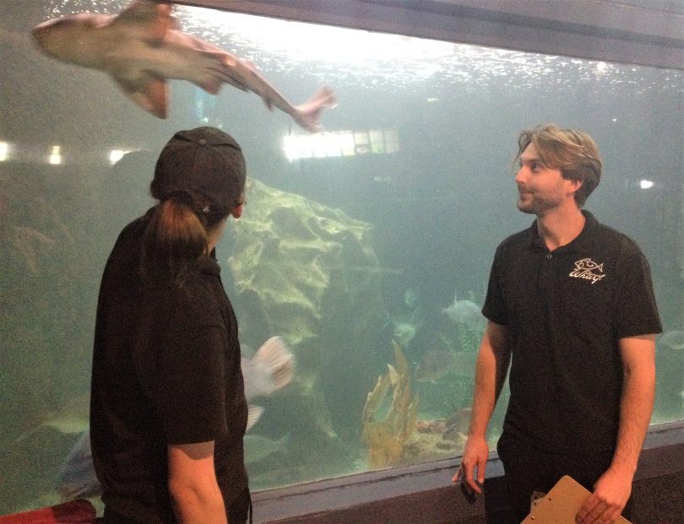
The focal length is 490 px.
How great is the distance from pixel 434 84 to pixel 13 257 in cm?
2104

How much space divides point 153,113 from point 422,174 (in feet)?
89.7

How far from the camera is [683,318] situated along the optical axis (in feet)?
36.0

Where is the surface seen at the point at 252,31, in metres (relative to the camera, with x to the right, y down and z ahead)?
(-0.76, -1.95, 4.12)

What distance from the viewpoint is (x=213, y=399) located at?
107cm

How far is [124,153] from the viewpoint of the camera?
4629mm

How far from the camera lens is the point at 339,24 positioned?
2424 mm

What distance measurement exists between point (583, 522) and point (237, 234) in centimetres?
575

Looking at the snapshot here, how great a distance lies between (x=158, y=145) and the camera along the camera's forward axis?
18.1 feet

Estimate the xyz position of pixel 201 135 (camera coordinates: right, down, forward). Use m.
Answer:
(-0.35, -0.31, 1.21)

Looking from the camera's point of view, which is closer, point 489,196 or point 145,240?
point 145,240

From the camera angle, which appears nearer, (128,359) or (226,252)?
(128,359)

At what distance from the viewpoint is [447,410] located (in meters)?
8.27

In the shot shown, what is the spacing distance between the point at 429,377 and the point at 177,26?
5828 mm

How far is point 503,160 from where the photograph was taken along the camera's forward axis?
2961cm

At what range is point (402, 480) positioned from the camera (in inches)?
91.7

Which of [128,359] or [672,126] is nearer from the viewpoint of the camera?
[128,359]

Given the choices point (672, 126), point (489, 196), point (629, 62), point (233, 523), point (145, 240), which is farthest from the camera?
point (489, 196)

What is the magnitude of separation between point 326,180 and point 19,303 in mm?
21495

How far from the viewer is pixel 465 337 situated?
8.84m

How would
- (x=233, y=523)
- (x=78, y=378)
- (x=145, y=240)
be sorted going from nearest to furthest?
(x=145, y=240), (x=233, y=523), (x=78, y=378)

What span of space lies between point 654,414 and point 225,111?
12182 mm

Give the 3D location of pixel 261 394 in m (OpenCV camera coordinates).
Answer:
(-0.42, 0.68, 2.52)
